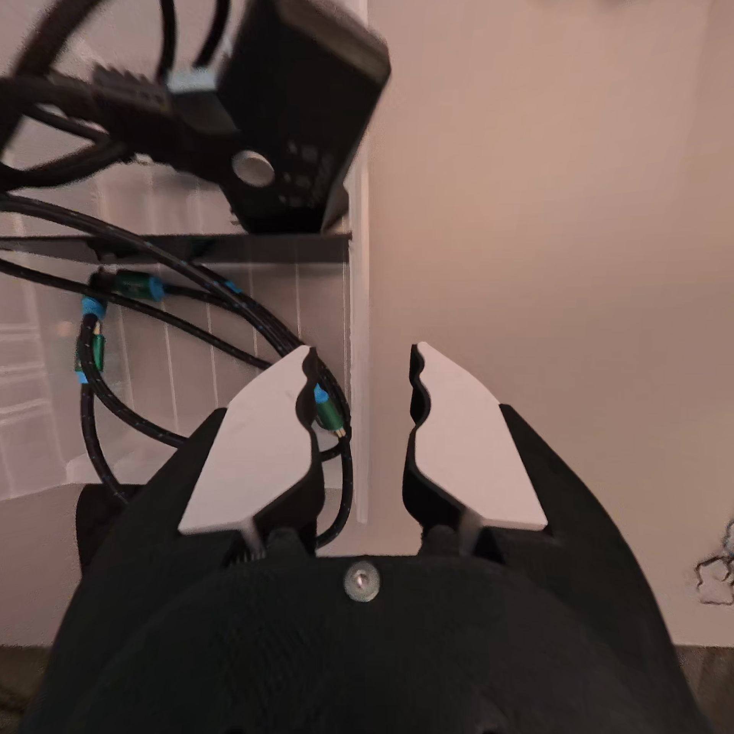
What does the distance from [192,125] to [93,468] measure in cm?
22.5

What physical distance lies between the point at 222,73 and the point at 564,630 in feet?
0.480

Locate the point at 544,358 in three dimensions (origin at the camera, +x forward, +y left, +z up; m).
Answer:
(0.231, -0.133, 0.006)

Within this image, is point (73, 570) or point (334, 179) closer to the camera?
point (334, 179)

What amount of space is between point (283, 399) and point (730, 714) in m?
2.039

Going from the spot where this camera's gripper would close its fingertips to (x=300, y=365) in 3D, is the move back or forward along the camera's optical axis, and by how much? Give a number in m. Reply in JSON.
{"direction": "back", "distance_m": 0.032}

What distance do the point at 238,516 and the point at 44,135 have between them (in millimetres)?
276

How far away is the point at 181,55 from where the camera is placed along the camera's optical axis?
8.00 inches

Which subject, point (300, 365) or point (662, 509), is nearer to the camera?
point (300, 365)

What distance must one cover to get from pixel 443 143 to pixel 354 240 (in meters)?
0.123

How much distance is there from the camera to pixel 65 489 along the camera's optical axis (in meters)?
0.266

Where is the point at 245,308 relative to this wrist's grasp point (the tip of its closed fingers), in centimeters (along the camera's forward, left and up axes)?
(1.1, 6.0, 2.2)

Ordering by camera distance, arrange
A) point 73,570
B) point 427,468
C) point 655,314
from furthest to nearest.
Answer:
point 73,570, point 655,314, point 427,468

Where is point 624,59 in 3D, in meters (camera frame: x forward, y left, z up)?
(0.199, -0.167, 0.199)

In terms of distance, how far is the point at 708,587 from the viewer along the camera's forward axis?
282 mm

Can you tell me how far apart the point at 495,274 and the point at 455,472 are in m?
0.190

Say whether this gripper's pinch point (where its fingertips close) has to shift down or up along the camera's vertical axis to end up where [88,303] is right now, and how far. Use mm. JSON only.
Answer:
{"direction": "up", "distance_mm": 34}

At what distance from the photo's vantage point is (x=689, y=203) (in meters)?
0.212

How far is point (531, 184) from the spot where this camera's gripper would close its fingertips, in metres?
0.179

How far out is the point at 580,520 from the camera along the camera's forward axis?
6.3 cm

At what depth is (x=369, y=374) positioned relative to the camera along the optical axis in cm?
23.8

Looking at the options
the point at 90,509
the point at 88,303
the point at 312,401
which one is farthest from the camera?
the point at 90,509

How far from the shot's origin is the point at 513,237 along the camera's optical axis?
0.219m

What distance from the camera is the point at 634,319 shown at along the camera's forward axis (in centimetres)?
22.5

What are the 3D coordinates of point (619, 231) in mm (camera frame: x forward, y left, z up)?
(215, -176, 94)

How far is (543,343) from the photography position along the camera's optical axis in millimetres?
230
